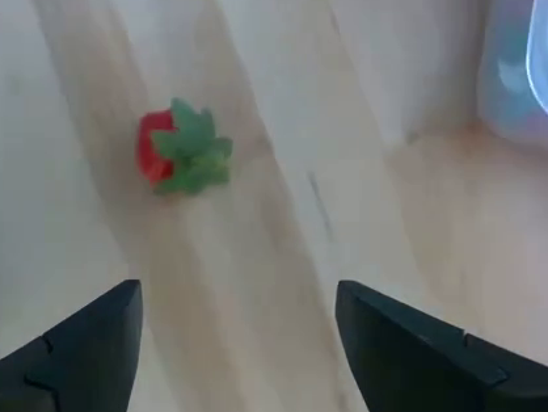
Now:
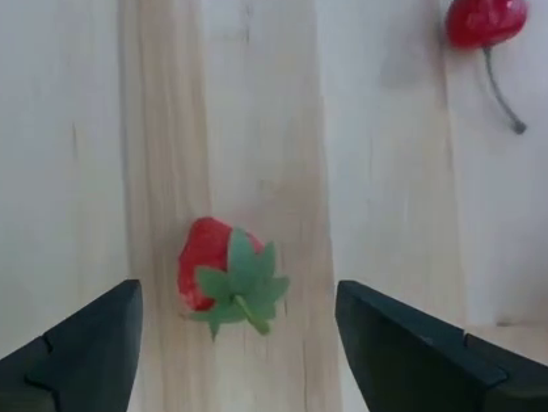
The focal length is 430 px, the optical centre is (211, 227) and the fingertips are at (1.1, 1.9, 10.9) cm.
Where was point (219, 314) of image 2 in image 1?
[180, 183]
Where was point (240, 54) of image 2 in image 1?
out of view
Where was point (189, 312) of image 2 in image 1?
[155, 185]
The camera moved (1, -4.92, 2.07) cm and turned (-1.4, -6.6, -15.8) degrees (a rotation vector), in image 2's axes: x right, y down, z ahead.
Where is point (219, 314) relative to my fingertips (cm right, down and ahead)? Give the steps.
Match in image 1: (180, 183)
Lens distortion: small
With the camera's turn undone = (180, 183) rotated by (1.4, 6.6, 15.8) degrees = (244, 172)
Parallax in y = 172 - 314 = -142 px
Pixels from centre = 172 - 227 = -55 px
Depth = (focal length × move down - pixels from centre × move ahead) / parallax = (430 × (-4.92) - (-55) × 2.07) / (-142) = (-2115.6 - (-113.85)) / (-142) = -2001.75 / (-142) = 14.1 cm
Right of the camera = (x - centre x) × depth / focal length = (219 - 211) × 14.1 / 430 = 0.3 cm
Down from the camera = (y - centre y) × depth / focal length = (314 - 227) × 14.1 / 430 = 2.9 cm
From the fingertips = (right, down, depth) - fingertips = (0.3, 2.9, 14.1) - (1.1, 1.9, 10.9) = (-0.8, 1.0, 3.2) cm
Would the fingertips close on that exact spot? no
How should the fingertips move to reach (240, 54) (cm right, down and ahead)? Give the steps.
Match in image 1: out of view, so can't triangulate
Depth ≈ 16.2 cm
Right of the camera = (x - centre x) × depth / focal length = (240 - 211) × 16.2 / 430 = 1.1 cm
Down from the camera = (y - centre y) × depth / focal length = (54 - 227) × 16.2 / 430 = -6.5 cm
From the fingertips = (right, down, depth) - fingertips = (1.1, -6.5, 16.2) - (1.1, 1.9, 10.9) = (0.0, -8.4, 5.3) cm
Would the fingertips close on that exact spot? no
